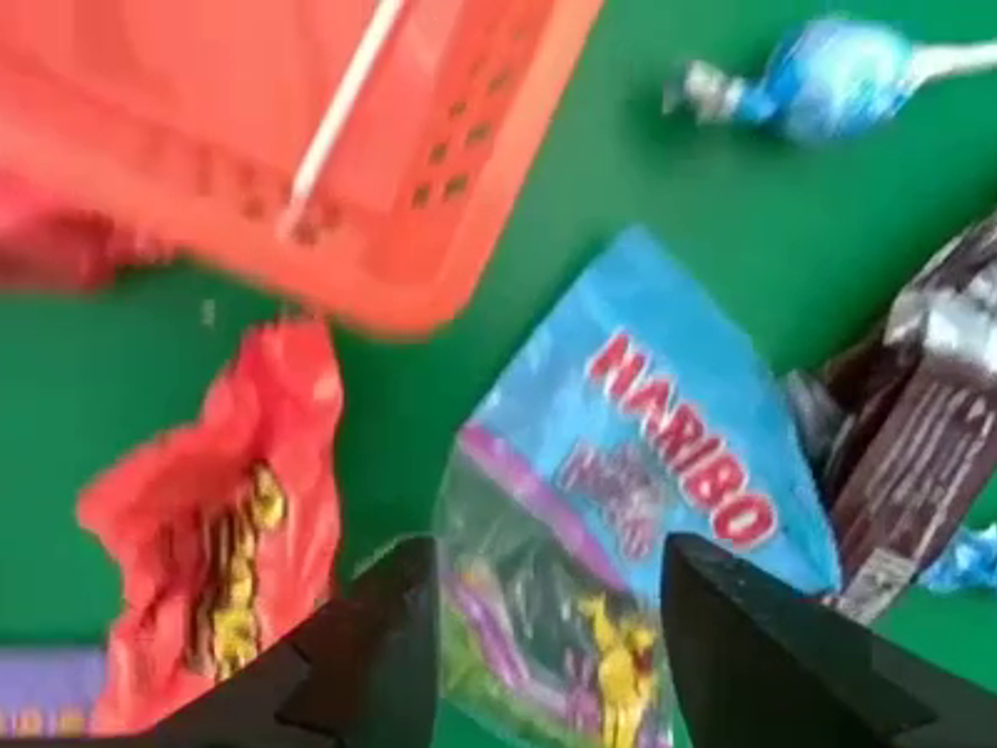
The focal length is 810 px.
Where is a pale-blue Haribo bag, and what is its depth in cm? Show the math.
Location: (646, 427)
Endpoints: (472, 714), (761, 365)
Apparent span = √((761 − 472)² + (714 − 365)²) = 453 px
Physical span ≈ 7.9 cm
Distance from the camera = focal length × physical span ÷ apparent span = 810 × 7.9 ÷ 453 = 14.1 cm
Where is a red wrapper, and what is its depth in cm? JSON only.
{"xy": [215, 539], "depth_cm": 13.6}
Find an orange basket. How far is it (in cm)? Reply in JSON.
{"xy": [175, 100], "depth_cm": 13.2}
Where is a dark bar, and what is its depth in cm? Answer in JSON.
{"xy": [973, 325], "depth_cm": 14.0}
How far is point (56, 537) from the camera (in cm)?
14.8
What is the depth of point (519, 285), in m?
0.149
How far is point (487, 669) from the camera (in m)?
0.142
